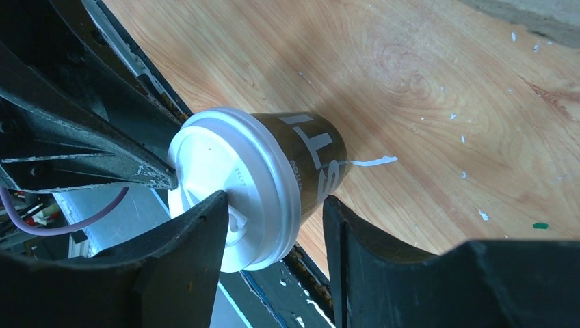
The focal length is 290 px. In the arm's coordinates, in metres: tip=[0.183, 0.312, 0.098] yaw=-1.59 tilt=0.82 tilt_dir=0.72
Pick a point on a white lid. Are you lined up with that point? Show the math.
White lid: pixel (226, 156)
Going straight down, the gripper lands at: (275, 197)
Offset right in the picture ≈ -0.010 m
Offset up in the picture ≈ 0.025 m
Picture right, in the arm's axes = (cos(yaw), sin(yaw)) = (cos(-1.59), sin(-1.59)) = (-0.019, -1.000)
Picture up, in the arm's axes = (-sin(yaw), cos(yaw)) = (1.000, -0.019)
Move = offset right × picture right + offset up × picture up = -0.010 × (-0.019, -1.000) + 0.025 × (1.000, -0.019) = (0.025, 0.010) m
Goal = tip + move = (0.183, 0.312) + (0.025, 0.010) = (0.208, 0.322) m
Length of the move = √(0.025² + 0.010²) = 0.027 m
Lined up (within 0.02 m)? 0.027 ≥ 0.02, so no
